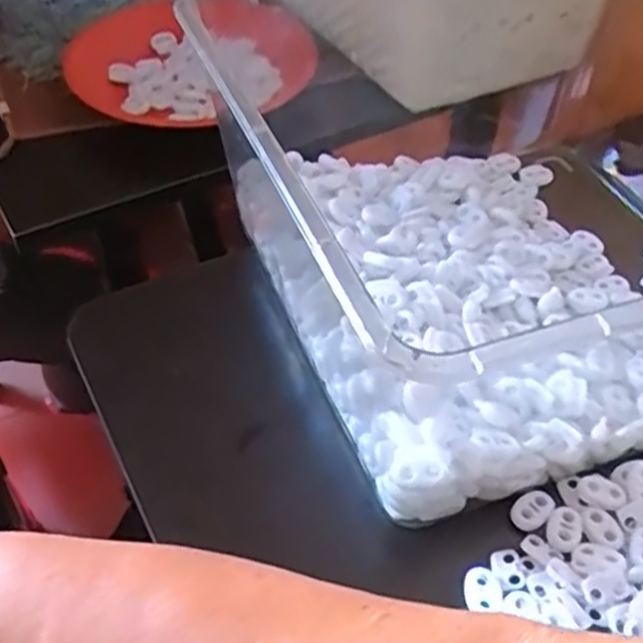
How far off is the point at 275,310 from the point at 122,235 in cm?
19.4

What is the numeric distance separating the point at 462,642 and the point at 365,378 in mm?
136

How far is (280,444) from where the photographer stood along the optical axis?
0.387 meters

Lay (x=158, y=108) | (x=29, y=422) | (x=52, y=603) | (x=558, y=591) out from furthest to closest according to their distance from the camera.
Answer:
(x=29, y=422)
(x=158, y=108)
(x=558, y=591)
(x=52, y=603)

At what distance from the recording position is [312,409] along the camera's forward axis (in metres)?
0.394

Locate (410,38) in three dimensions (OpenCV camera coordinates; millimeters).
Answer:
(67, -213, 579)

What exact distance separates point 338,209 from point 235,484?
18.2 cm

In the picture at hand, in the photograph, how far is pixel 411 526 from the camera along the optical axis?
0.338 metres

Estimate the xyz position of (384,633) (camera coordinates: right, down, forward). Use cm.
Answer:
(2.1, 10.4, 24.0)

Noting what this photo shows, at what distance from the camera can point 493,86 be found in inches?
25.02

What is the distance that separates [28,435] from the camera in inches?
45.69

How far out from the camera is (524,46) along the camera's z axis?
24.34 inches

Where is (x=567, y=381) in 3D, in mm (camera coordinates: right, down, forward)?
(117, 29, 355)

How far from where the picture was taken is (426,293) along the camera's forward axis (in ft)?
1.316

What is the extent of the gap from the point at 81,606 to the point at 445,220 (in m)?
0.317

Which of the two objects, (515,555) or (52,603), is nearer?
(52,603)

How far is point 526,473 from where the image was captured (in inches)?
13.25

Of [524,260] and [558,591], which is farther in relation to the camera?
[524,260]

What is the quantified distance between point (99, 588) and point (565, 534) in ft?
0.682

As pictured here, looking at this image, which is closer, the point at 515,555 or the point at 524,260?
the point at 515,555

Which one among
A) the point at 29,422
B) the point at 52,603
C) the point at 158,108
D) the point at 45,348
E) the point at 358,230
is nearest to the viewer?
the point at 52,603

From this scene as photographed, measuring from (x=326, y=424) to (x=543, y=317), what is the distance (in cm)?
13.8

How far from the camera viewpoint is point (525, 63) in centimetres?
63.1
